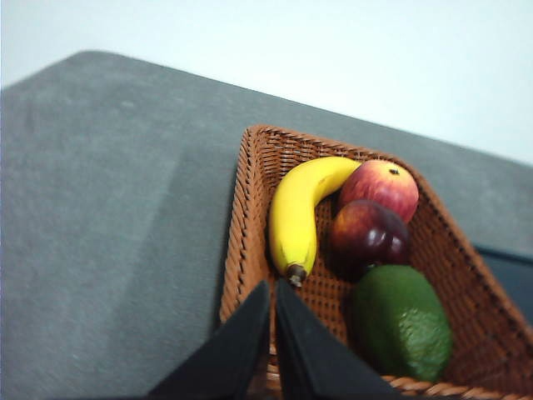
How do I reposition the tool tip sideways and up or down so it's aimed at the dark green avocado (centimeters)?
=> Right 7.5cm, down 7.4cm
Tell me how far the end effector's fingertips are from the banana. [centimeters]
=> Roughly 17.7cm
If the end effector travels 10cm straight along where it's pointed, does it stop short of the red apple? (yes/no)
=> Yes
Estimate the left/right move needed to align the gripper with the red apple. [centimeters]
=> Right 9.4cm
Estimate how far the dark purple fruit sits to the left or right of the gripper tips. [centimeters]
=> Right 7.0cm
Is the gripper currently to the right of the brown wicker basket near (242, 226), so that it must move left? (yes/no)
=> Yes
